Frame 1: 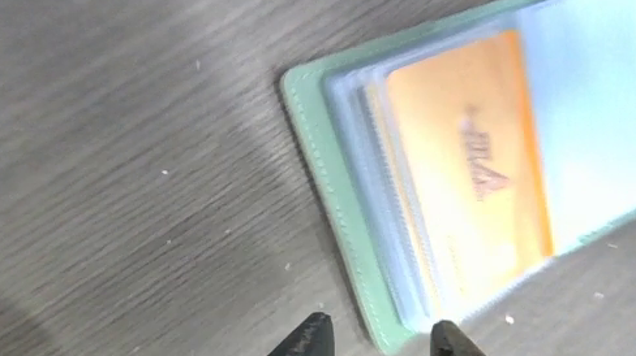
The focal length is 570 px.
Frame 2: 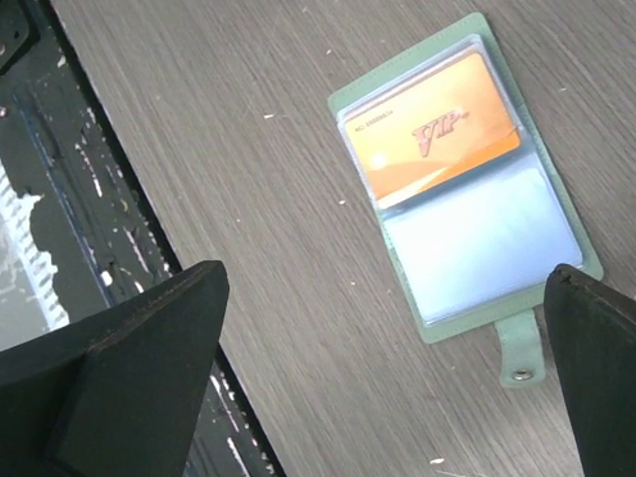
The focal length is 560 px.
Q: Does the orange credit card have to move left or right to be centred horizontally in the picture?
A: left
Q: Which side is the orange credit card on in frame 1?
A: right
